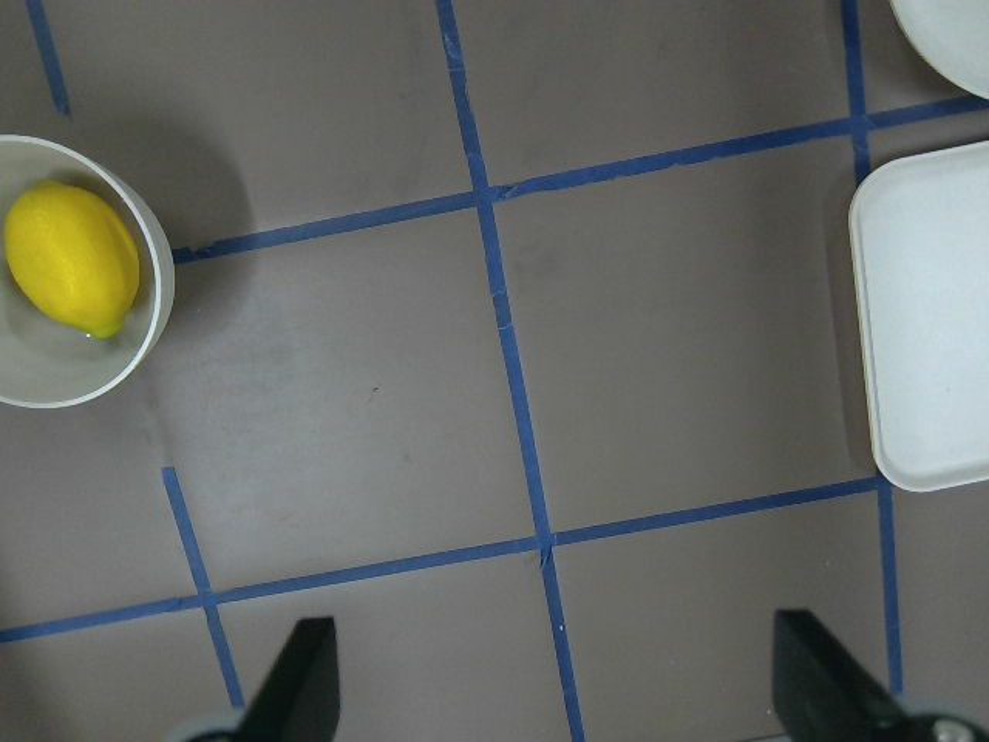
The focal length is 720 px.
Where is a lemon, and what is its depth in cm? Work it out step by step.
Pixel: (70, 246)
Edges: (47, 315), (95, 196)
Size in pixels = sqrt((95 - 47)**2 + (315 - 196)**2) = 128 px
Real size ~ 7.5 cm
Depth = focal length * real size / size in pixels = 720 * 7.5 / 128 = 42.2 cm
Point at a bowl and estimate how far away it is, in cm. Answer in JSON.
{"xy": [53, 367], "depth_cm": 45.5}
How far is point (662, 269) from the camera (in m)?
0.465
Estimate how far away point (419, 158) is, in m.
0.449
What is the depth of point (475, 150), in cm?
44.8
